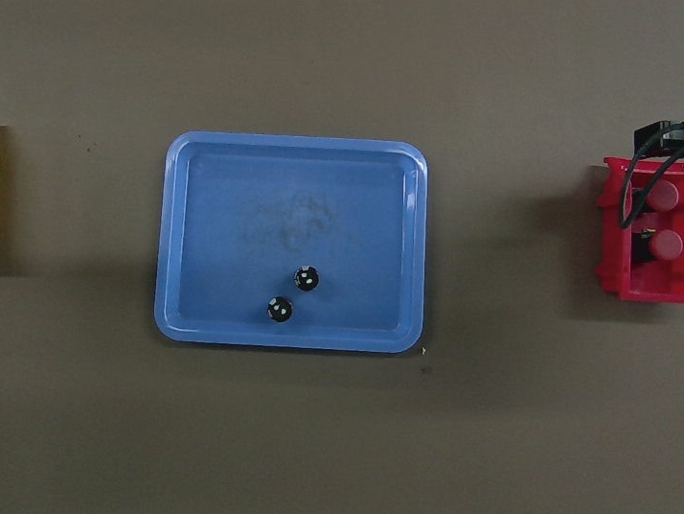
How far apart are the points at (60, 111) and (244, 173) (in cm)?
26.0
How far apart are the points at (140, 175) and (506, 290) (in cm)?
49.7
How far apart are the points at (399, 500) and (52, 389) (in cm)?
45.8
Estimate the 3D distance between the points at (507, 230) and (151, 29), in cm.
54.2
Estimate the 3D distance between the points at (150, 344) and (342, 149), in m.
0.351
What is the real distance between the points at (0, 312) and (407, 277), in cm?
52.2
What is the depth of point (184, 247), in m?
0.846
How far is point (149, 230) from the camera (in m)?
0.852
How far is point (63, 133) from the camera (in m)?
0.875
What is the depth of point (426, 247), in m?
0.839
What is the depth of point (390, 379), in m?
0.836
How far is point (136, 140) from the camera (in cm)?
87.3
